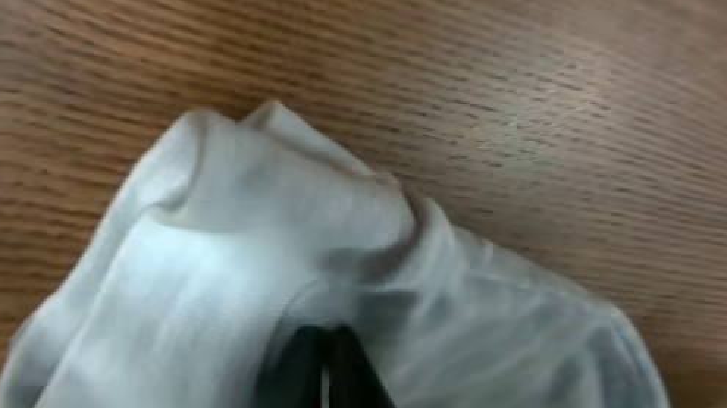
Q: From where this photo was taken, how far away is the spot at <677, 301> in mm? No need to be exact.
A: 165
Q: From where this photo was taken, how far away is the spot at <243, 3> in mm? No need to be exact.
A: 78
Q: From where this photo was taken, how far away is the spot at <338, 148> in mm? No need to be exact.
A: 95
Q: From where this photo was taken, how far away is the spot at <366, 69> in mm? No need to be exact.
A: 91
